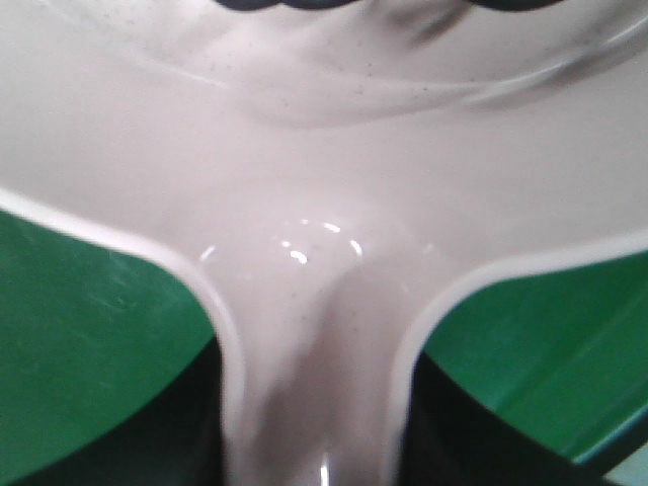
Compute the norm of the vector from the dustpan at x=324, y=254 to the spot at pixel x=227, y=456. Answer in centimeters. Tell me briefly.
About 4.2 cm, straight-line.
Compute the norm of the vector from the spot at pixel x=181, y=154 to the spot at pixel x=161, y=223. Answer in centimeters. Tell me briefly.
About 1.9 cm, straight-line.
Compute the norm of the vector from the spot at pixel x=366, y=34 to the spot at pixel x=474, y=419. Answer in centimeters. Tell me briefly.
About 9.3 cm, straight-line.
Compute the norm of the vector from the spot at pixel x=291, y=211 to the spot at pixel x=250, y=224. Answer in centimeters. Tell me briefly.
About 1.0 cm, straight-line.
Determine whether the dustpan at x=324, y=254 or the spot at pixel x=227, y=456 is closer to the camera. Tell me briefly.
The nearer one is the spot at pixel x=227, y=456.
